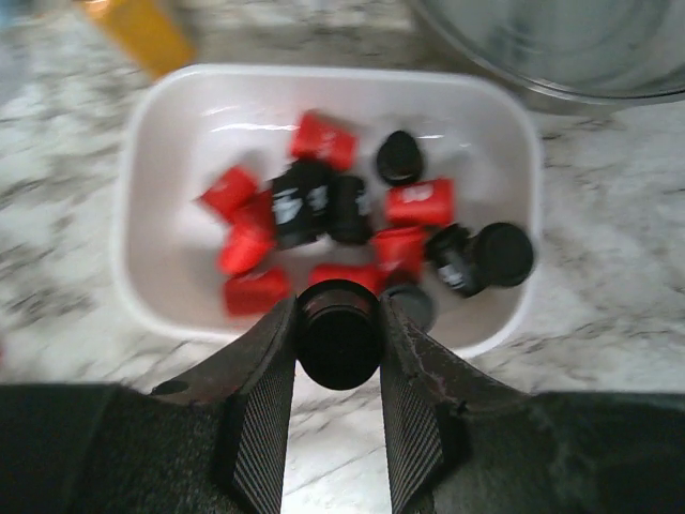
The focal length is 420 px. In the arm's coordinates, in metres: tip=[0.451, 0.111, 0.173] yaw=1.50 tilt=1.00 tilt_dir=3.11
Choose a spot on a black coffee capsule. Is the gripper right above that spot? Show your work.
Black coffee capsule: pixel (338, 348)
Spot straight below the gripper: (328, 310)
Error right in the picture: about 0.005 m
Error up in the picture: about -0.011 m
Picture right, in the arm's axes = (cos(yaw), sin(yaw)) = (cos(1.50), sin(1.50)) = (0.071, 0.997)
Picture up, in the arm's axes = (-sin(yaw), cos(yaw)) = (-0.997, 0.071)
Move = error right * picture right + error up * picture up = 0.005 * (0.071, 0.997) + (-0.011) * (-0.997, 0.071) = (0.011, 0.004) m
New position = tip + move = (0.451, 0.111) + (0.011, 0.004) = (0.462, 0.115) m
Distance to move = sqrt(0.011^2 + 0.004^2) = 0.012 m
Lined up (within 0.02 m)? 0.012 < 0.02, so yes
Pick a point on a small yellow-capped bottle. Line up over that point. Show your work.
Small yellow-capped bottle: pixel (136, 24)
Spot straight below the gripper: (328, 310)
Error right in the picture: about -0.128 m
Error up in the picture: about 0.177 m
Picture right, in the arm's axes = (cos(yaw), sin(yaw)) = (cos(1.50), sin(1.50)) = (0.071, 0.997)
Picture up, in the arm's axes = (-sin(yaw), cos(yaw)) = (-0.997, 0.071)
Move = error right * picture right + error up * picture up = -0.128 * (0.071, 0.997) + 0.177 * (-0.997, 0.071) = (-0.186, -0.115) m
New position = tip + move = (0.451, 0.111) + (-0.186, -0.115) = (0.265, -0.004) m
Distance to move = sqrt((-0.186)^2 + (-0.115)^2) = 0.219 m
Lined up before the move (within 0.02 m)? 0.219 >= 0.02, so no
